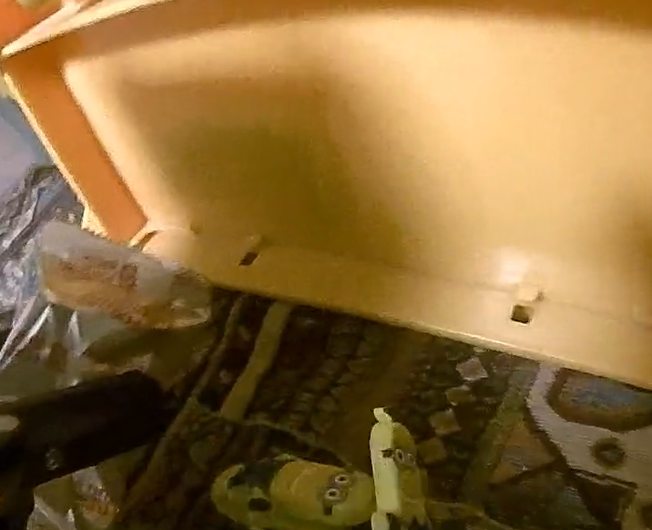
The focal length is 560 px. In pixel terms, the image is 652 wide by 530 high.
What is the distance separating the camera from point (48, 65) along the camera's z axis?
165 mm

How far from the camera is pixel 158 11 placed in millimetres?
131

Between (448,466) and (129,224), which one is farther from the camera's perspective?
(129,224)

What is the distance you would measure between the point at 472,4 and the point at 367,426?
11.1cm

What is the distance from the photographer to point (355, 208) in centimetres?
15.9

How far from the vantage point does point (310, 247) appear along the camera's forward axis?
0.184 m

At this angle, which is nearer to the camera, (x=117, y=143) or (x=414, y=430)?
(x=414, y=430)

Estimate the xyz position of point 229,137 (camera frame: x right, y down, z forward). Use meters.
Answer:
(-0.029, -0.038, 0.161)

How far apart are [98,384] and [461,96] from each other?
3.94 inches

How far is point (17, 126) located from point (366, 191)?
0.297 m

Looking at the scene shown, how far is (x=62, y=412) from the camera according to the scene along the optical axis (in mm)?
105

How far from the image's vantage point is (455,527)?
10.2 cm

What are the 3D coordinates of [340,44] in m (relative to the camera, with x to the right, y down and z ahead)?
(0.002, -0.049, 0.118)

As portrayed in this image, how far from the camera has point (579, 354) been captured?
13.5 cm

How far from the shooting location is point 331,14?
0.112 metres

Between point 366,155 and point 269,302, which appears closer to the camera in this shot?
point 366,155

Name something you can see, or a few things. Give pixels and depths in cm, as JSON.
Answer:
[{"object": "small yellow minion toy", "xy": [309, 493], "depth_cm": 11.5}]

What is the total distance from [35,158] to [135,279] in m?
0.294
